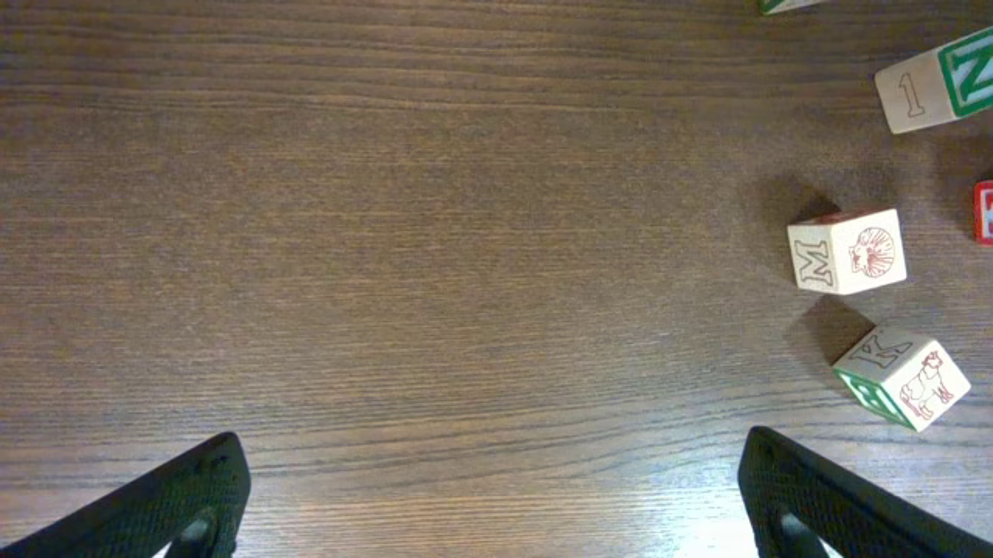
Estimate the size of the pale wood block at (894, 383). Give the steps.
True span ≈ 4.2 cm
Edge pixels: (866, 408), (939, 345)
Apparent span = sqrt((939 - 866)^2 + (408 - 345)^2) = 96 px
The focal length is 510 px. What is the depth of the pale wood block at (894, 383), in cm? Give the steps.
Distance from the camera = focal length * true span / apparent span = 510 * 4.2 / 96 = 22.3 cm
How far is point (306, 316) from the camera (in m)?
0.223
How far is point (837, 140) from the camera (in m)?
0.233
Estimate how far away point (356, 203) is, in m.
0.220
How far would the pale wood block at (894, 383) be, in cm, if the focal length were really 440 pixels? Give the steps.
Distance from the camera = focal length * true span / apparent span = 440 * 4.2 / 96 = 19.2 cm
